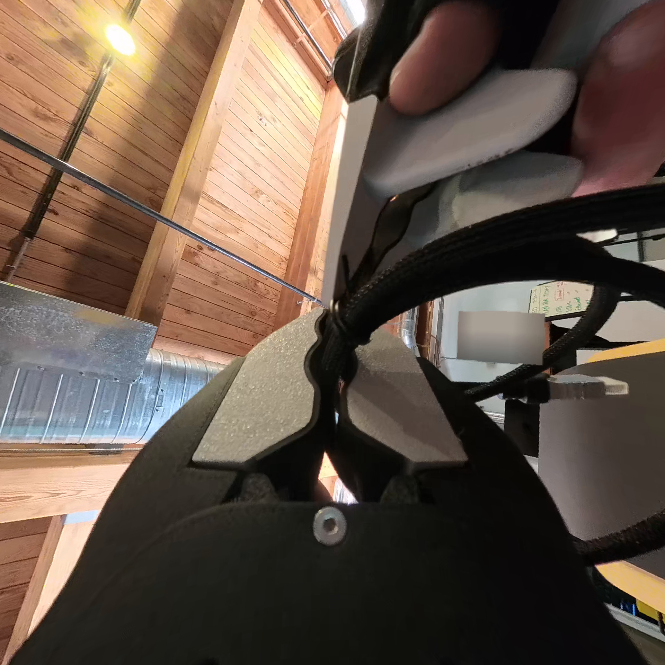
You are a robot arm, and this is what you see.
Input: what is distance between the spot at (384, 369) and the spot at (169, 442)
I need it in metres. Number only.
Output: 0.062
Input: Looking at this photo, is the spot at (225, 65) farther from the camera than the spot at (301, 102)? Reply YES or NO.
Output: NO
Input: Need the closer of the spot at (169, 442) and the spot at (229, 121) to the camera.
Output: spot at (169, 442)
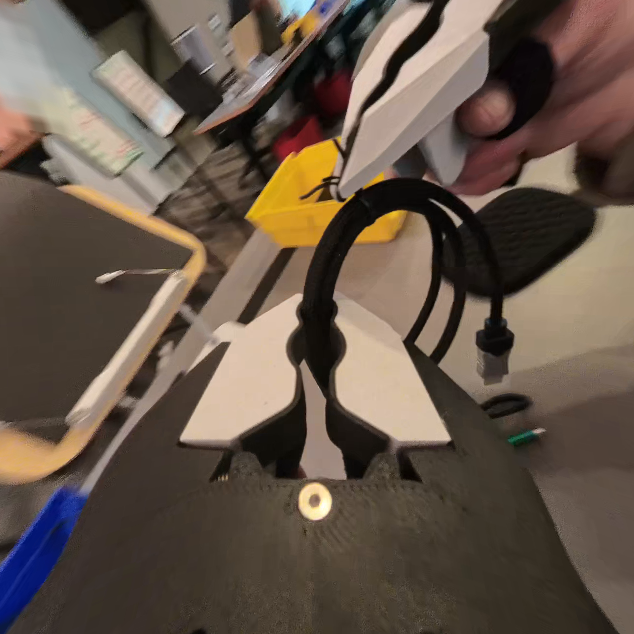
Input: what is distance between the spot at (545, 240) and the spot at (458, 417)
I need it in metres. Number only.
Output: 0.365
Input: Looking at this photo, is the spot at (205, 235) farther from the camera than the spot at (458, 417)? Reply YES or NO.
Output: YES
Input: Need the closer of the spot at (362, 407) and the spot at (296, 38) to the camera.
Output: spot at (362, 407)
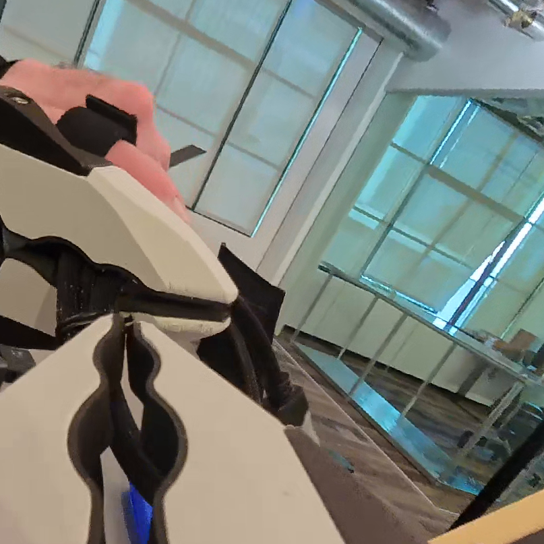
Input: what is distance between the spot at (126, 4) and the spot at (371, 16)
I need it in metres. Number only.
Output: 1.988
Input: Looking at this photo, is the spot at (154, 186) farther from the camera than the spot at (435, 89)? Reply YES or NO.
Output: NO
Input: Need the closer of the spot at (371, 16) and the spot at (156, 266) to the camera.
Output: spot at (156, 266)
